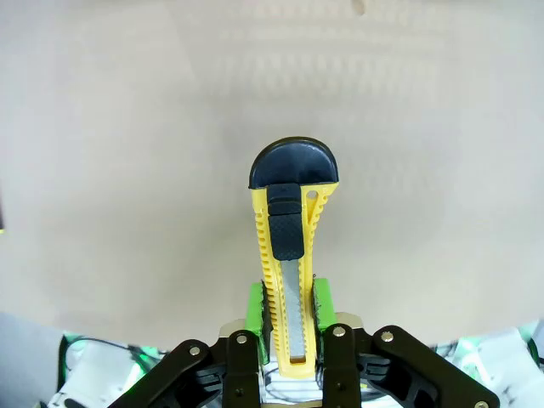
**Question:** i need the depth for point (189, 179)
Give it in cm.
**Answer:** Approximately 26.7cm.

**Question:** What distance is point (209, 65) from the camera at? Give it in cm.
**Answer:** Approximately 23.2cm.

**Question:** How far into the scene is the knife at pixel (290, 242), counting from the camera? Give it in cm.
**Answer:** Approximately 12.2cm.

